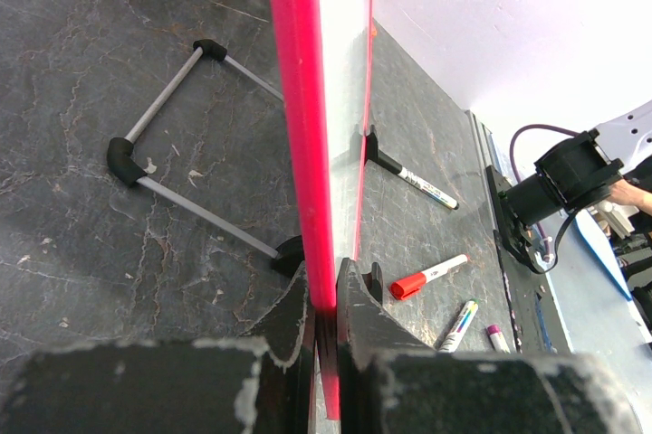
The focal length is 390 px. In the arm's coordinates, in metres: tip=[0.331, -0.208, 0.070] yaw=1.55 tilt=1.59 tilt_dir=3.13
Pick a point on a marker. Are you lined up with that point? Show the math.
Marker: pixel (466, 316)
Spot straight below the gripper: (244, 331)
Offset right in the picture: about 0.197 m
Offset up in the picture: about 0.069 m
Picture right, in the arm's axes = (cos(yaw), sin(yaw)) = (cos(1.55), sin(1.55)) = (0.021, 1.000)
Picture up, in the arm's axes = (-sin(yaw), cos(yaw)) = (-1.000, 0.021)
Move = offset right * picture right + offset up * picture up = 0.197 * (0.021, 1.000) + 0.069 * (-1.000, 0.021) = (-0.065, 0.198) m
Target = tip + move = (0.331, -0.208) + (-0.065, 0.198) = (0.266, -0.010) m
Distance to move = sqrt((-0.065)^2 + 0.198^2) = 0.208 m
Lined up (within 0.02 m)? 0.208 >= 0.02, so no
